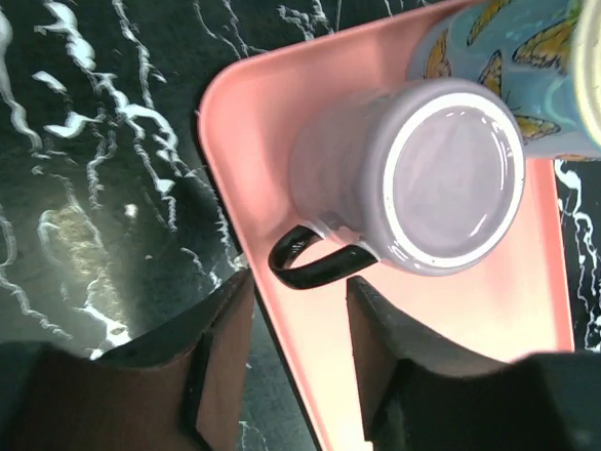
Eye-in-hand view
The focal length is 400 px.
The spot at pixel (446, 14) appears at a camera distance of 233 millimetres.
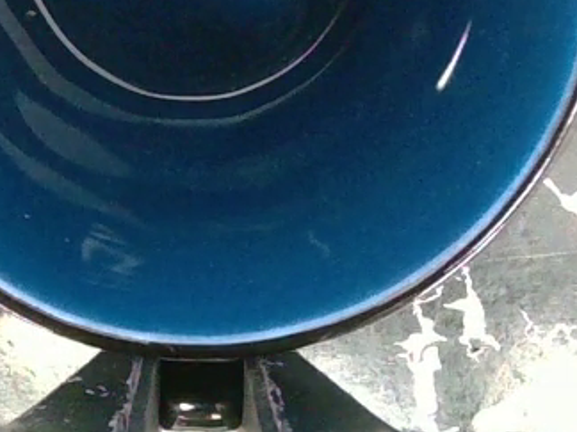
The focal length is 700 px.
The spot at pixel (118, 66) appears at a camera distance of 147 millimetres.
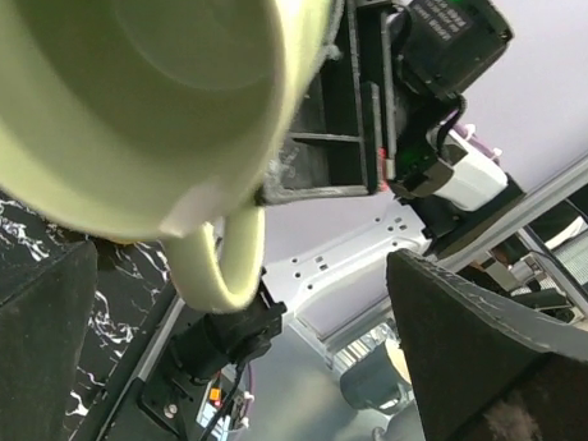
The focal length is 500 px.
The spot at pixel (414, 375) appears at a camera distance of 128 millimetres.
